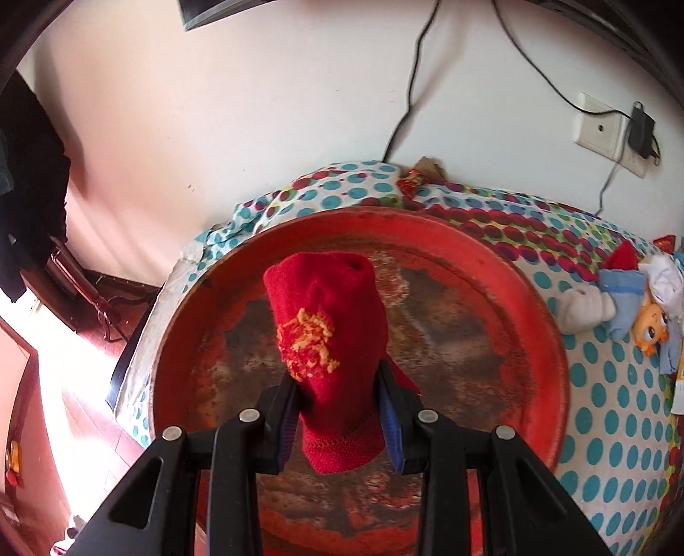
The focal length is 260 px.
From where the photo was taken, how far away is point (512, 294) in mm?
190

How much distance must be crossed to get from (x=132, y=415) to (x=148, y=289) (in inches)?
40.54

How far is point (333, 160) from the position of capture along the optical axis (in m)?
0.39

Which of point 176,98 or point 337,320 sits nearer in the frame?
point 337,320

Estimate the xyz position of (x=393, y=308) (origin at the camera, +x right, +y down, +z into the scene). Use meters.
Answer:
(0.049, 0.011, 0.226)

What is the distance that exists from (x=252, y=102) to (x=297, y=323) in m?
0.41

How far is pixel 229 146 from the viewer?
1.312ft

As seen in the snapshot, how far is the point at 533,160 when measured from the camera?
26.7cm

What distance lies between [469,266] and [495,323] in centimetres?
6.1

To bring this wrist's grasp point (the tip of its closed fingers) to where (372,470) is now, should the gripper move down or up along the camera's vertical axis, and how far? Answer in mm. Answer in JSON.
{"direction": "down", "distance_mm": 82}

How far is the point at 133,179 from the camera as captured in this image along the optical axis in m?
0.52

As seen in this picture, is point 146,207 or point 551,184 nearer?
point 551,184

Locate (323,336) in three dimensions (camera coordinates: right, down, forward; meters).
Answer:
(-0.005, 0.014, 0.091)

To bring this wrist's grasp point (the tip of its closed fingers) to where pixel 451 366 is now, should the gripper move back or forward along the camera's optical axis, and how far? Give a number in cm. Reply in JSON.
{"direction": "forward", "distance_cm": 5.5}

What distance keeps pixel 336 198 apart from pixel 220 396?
25.1 cm

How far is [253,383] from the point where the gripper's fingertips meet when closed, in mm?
104

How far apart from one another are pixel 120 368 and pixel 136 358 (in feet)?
0.18

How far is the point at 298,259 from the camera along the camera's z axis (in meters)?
0.10

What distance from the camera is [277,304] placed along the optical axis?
102 millimetres

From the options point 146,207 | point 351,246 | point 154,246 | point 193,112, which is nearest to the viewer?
point 351,246

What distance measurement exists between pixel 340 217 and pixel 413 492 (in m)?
0.25

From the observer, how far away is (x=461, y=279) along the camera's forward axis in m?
0.23

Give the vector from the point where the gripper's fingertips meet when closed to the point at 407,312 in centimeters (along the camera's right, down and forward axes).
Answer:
(6.0, -2.1, 9.2)

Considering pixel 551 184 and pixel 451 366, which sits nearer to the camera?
pixel 451 366

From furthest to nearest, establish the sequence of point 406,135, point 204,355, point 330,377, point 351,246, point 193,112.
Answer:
point 193,112 > point 406,135 > point 351,246 > point 204,355 > point 330,377

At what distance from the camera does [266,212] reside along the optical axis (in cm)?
35.7

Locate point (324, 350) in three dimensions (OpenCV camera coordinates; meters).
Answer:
(-0.005, 0.019, 0.090)
